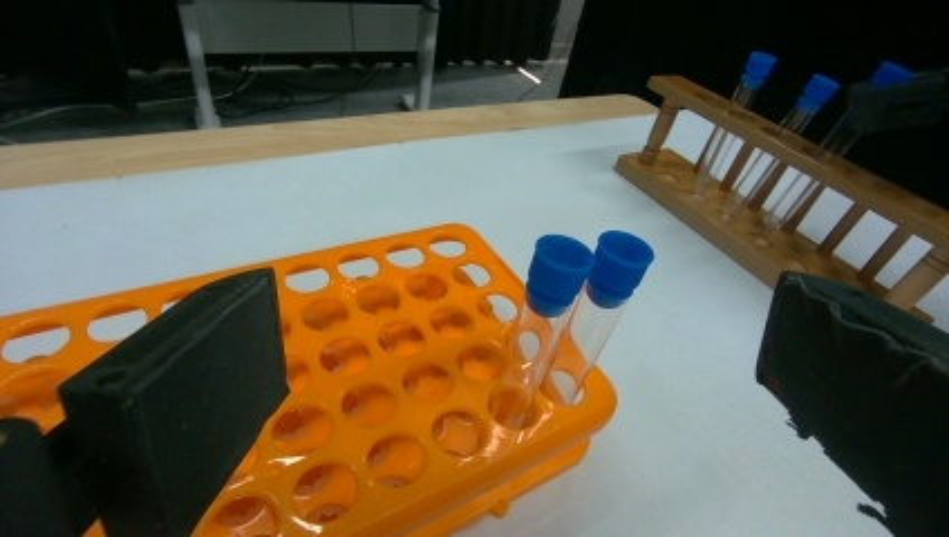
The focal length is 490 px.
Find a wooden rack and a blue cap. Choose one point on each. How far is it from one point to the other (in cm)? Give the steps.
Wooden rack: pixel (773, 251), depth: about 34.8 cm
Blue cap: pixel (623, 256), depth: about 13.7 cm
Offset in the image plane: about 17.4 cm
Depth offset = 34.8 - 13.7 = 21.1 cm
Distance = sqrt(offset in the image plane^2 + depth offset^2) = sqrt(17.4^2 + 21.1^2) = 27.3 cm
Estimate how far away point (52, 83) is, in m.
1.414
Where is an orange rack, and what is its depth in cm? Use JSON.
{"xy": [383, 457], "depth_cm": 15.5}
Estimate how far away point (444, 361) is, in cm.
18.3
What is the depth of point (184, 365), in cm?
6.1
